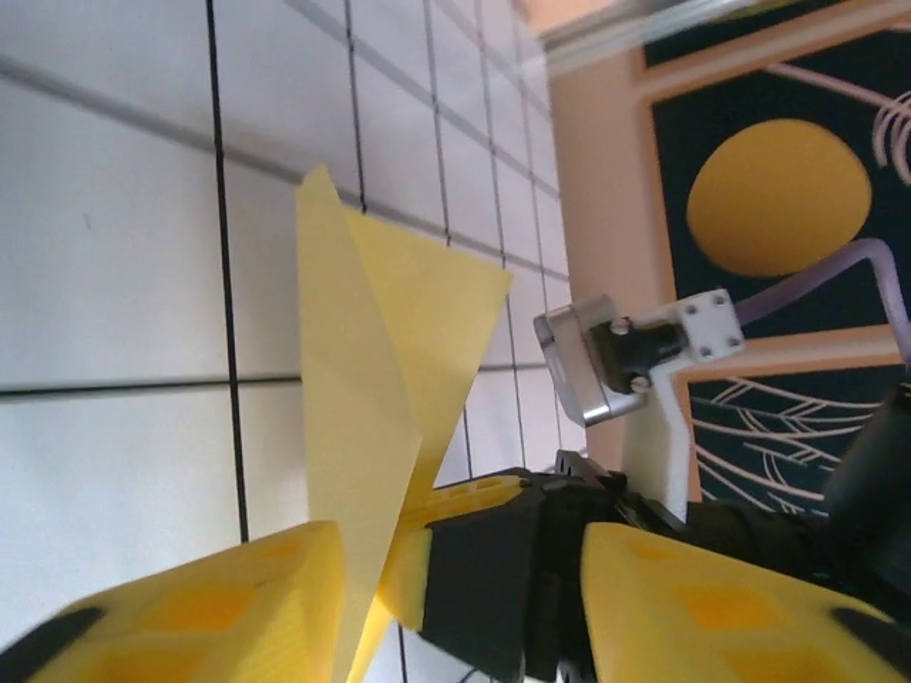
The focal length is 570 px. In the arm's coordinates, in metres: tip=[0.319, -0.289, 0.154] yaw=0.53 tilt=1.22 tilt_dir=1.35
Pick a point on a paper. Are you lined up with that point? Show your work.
Paper: pixel (400, 309)
Spot straight below the gripper: (11, 532)
Error right in the image ~ 0.059 m
Error up in the image ~ 0.072 m
Image right, in the arm's axes = (cos(yaw), sin(yaw)) = (cos(0.53), sin(0.53)) = (0.863, 0.506)
Image up, in the arm's axes = (-sin(yaw), cos(yaw)) = (-0.506, 0.863)
Move = error right * image right + error up * image up = 0.059 * (0.863, 0.506) + 0.072 * (-0.506, 0.863) = (0.014, 0.092) m
New position = tip + move = (0.319, -0.289) + (0.014, 0.092) = (0.333, -0.197) m
Length of the move = sqrt(0.014**2 + 0.092**2) = 0.093 m
Lined up (within 0.02 m)? 0.093 >= 0.02, so no
